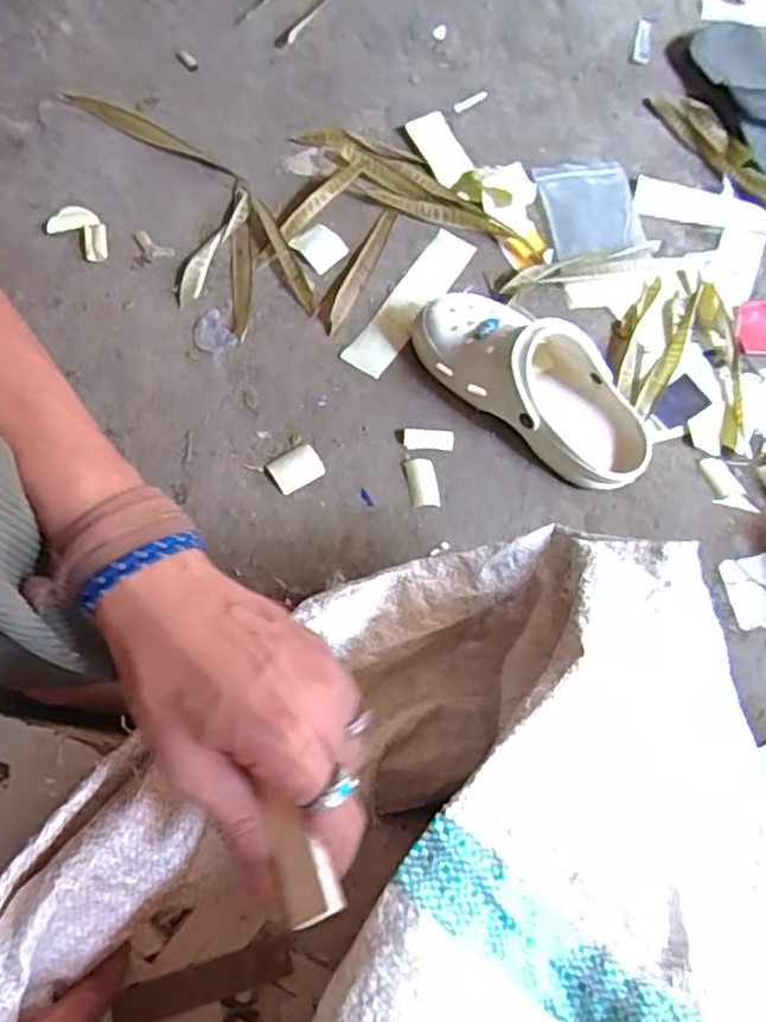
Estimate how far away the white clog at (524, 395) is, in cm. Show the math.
Endpoints: (428, 302), (643, 473)
Actual size: about 24.6 cm
Apparent size = sqrt((643 - 428)^2 + (473 - 302)^2) = 275 px
Focal length: about 720 px
Distance = focal length * actual size / apparent size = 720 * 24.6 / 275 = 64.4 cm
